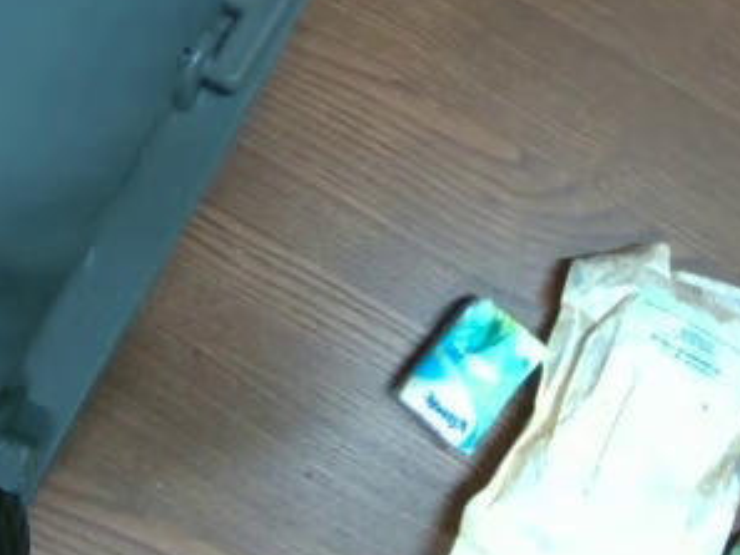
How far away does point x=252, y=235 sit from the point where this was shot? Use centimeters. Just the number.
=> 46.3
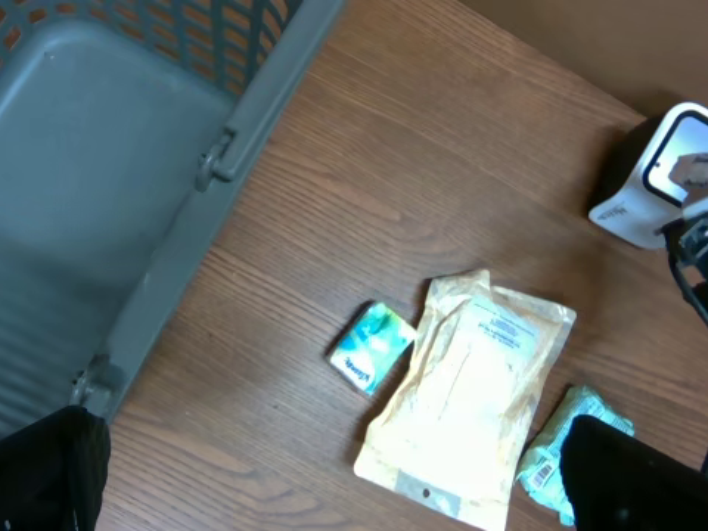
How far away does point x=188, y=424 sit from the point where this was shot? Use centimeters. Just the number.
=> 42.8
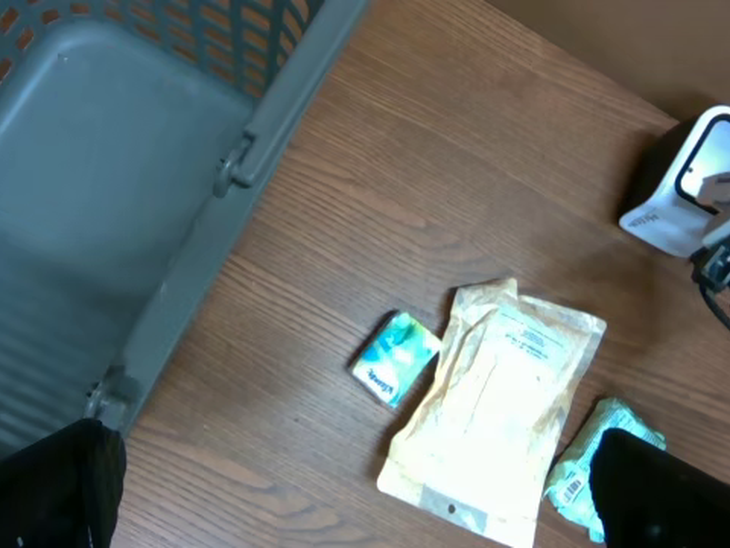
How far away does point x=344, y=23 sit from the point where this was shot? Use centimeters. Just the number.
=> 20.4
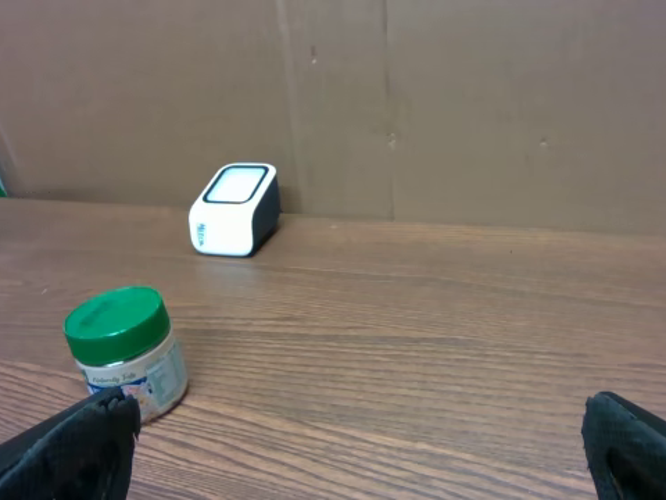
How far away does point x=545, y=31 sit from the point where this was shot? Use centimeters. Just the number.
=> 48.0
